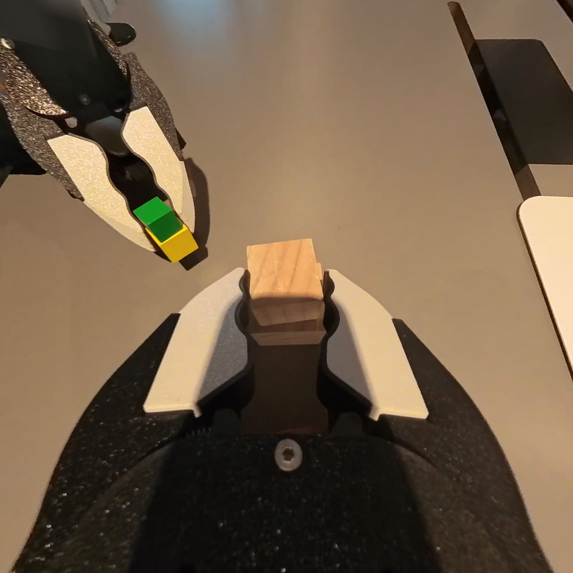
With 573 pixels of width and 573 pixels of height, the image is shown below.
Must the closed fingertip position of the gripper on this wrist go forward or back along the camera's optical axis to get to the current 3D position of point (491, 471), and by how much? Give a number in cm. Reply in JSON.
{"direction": "back", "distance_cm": 9.3}

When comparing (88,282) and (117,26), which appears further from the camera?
(117,26)

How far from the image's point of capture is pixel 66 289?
228 millimetres

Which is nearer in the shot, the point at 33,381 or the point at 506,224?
the point at 33,381

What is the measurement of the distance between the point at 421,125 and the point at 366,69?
0.433 feet

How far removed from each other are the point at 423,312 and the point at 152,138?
0.259m

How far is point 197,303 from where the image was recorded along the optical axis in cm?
9.6

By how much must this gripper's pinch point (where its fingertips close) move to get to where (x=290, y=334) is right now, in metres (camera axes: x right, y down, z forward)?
(0.003, 0.043, 0.021)

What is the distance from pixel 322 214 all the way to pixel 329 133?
0.123m

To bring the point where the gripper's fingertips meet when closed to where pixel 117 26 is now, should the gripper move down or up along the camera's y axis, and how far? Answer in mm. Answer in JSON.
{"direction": "up", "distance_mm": 419}

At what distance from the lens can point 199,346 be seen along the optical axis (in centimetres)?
7.7

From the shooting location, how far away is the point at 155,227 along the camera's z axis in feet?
0.554

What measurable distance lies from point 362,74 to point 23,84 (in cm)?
37.4

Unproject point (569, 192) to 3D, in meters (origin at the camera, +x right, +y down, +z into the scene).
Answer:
(0.301, -0.100, 0.256)

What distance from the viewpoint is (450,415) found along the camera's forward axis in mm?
59

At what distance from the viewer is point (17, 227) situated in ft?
0.839

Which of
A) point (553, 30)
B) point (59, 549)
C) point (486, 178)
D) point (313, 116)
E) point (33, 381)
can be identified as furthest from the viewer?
point (553, 30)

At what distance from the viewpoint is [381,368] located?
71 millimetres

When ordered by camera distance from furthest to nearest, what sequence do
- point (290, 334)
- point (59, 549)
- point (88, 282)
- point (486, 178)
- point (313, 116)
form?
point (313, 116)
point (486, 178)
point (88, 282)
point (290, 334)
point (59, 549)

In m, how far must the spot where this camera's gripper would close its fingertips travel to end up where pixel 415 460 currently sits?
0.109

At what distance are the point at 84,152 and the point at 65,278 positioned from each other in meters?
0.130

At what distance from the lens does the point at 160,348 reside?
7.6 centimetres

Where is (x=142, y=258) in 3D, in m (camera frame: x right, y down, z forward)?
(-0.143, -0.027, 0.238)

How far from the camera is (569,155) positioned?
274mm

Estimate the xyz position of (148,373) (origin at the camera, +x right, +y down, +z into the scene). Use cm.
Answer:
(-3.9, 2.5, 6.8)

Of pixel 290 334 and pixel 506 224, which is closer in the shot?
pixel 290 334

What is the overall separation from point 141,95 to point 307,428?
0.890 feet
